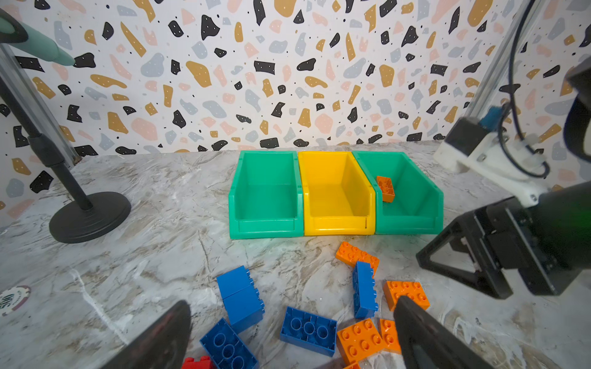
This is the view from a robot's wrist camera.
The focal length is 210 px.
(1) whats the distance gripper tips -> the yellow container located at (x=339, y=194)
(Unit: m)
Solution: 0.389
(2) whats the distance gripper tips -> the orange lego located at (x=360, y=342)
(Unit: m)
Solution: 0.195
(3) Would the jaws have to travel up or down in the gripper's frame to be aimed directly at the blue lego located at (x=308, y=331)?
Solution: down
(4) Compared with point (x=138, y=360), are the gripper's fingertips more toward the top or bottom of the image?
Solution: top
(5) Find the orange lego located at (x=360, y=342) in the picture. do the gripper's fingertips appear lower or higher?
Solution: higher
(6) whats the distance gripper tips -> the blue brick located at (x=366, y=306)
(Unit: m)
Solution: 0.201
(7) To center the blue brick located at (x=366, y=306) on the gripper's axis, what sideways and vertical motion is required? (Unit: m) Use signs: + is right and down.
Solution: [0.092, 0.145]
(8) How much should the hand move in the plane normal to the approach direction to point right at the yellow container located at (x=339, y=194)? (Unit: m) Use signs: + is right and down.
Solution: [0.108, 0.127]
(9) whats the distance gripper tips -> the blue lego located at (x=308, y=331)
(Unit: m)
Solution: 0.187
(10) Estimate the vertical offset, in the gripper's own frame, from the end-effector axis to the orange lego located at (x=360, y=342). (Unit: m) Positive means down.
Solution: 0.162
